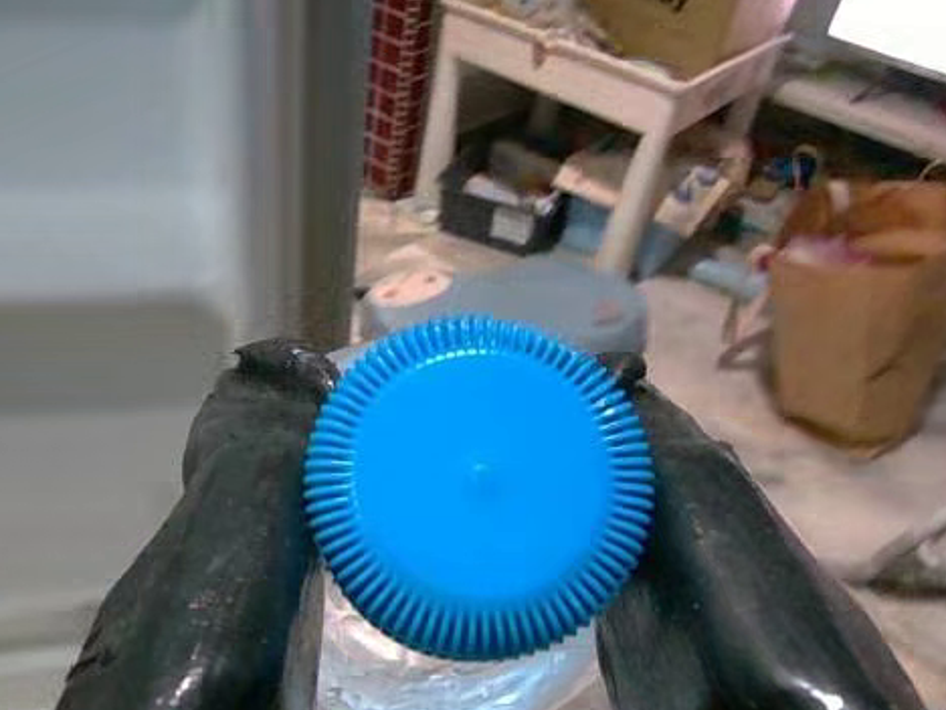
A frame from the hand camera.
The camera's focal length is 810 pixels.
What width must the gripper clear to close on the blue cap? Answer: 3.0 cm
